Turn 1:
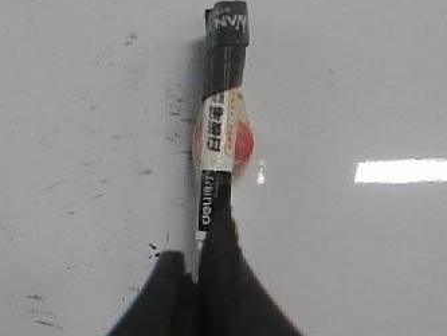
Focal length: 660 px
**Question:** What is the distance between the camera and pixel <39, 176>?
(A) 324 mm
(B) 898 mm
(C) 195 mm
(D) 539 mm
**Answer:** A

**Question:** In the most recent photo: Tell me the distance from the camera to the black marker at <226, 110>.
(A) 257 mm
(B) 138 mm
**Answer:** A

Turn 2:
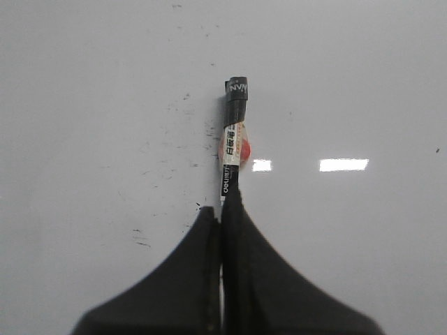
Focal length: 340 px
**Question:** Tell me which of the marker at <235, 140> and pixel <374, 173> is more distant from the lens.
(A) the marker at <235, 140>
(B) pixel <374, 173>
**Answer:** B

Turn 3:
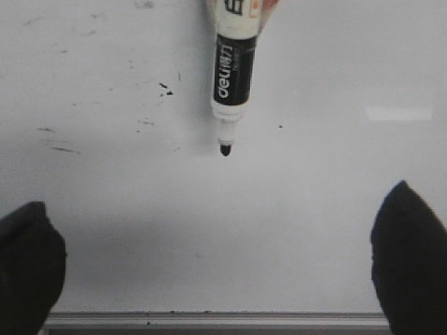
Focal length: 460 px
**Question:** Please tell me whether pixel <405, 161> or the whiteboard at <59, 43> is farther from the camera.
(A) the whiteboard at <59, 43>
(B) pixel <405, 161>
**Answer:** B

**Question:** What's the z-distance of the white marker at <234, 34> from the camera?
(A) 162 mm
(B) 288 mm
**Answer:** A

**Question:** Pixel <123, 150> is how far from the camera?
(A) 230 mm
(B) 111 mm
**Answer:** A

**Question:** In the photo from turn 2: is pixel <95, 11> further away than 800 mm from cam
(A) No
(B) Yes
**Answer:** A

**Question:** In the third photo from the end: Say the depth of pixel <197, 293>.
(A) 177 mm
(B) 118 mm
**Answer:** B

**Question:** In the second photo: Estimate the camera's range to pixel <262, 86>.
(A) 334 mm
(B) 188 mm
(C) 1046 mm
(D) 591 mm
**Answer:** A

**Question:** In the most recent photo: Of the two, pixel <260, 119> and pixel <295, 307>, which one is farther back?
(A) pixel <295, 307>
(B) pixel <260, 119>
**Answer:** A

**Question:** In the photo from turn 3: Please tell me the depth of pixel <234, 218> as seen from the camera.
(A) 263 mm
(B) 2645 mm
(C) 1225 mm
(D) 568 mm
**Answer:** A

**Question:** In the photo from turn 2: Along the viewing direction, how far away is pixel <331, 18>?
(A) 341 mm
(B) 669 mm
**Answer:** A

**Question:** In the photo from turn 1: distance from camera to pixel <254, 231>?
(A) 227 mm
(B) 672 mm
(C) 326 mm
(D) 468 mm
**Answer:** C

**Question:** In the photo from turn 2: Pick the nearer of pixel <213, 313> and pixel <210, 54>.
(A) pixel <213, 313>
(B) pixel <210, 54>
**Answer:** A

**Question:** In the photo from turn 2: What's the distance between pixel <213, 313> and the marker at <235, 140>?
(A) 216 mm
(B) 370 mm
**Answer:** A

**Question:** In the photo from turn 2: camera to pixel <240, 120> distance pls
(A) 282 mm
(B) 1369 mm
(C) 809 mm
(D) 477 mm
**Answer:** A

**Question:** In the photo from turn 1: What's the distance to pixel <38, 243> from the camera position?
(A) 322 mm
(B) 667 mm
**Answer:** A

